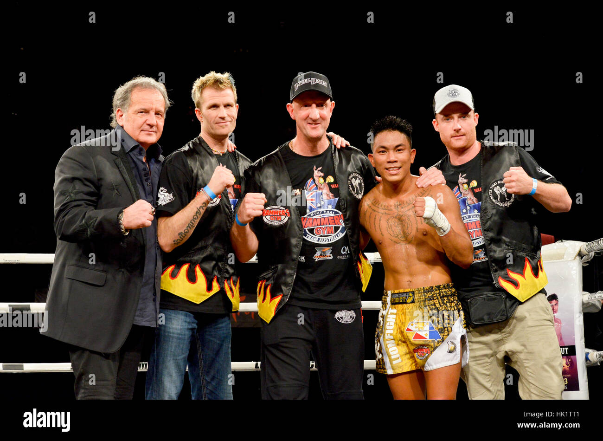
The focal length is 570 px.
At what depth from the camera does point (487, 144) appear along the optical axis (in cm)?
231

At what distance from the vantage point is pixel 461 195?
2248 millimetres

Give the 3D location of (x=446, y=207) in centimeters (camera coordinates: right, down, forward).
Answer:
(53, -5, 206)

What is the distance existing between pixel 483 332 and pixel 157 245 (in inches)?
50.8

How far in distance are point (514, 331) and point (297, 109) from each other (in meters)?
1.20

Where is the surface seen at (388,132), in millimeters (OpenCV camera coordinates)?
(324, -327, 2119)

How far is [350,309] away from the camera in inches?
82.8

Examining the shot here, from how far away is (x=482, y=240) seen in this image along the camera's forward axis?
87.0 inches

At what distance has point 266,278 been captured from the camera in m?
2.15

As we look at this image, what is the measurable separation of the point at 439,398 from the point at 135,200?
1277 millimetres

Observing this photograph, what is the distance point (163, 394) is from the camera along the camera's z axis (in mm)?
2023

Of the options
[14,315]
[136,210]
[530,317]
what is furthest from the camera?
[14,315]

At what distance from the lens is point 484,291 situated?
86.2 inches

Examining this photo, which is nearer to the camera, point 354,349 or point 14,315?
point 354,349

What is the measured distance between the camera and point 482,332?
2.21m

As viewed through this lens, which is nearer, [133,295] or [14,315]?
[133,295]

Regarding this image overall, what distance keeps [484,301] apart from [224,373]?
1.02 meters

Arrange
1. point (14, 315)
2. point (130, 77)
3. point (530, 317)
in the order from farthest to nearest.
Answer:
point (130, 77) > point (14, 315) > point (530, 317)

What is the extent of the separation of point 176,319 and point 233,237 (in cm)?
36

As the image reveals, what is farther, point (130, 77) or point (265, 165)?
point (130, 77)

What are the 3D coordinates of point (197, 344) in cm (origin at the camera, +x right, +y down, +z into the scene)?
(-40, 47, 215)

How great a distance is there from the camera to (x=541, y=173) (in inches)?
86.6
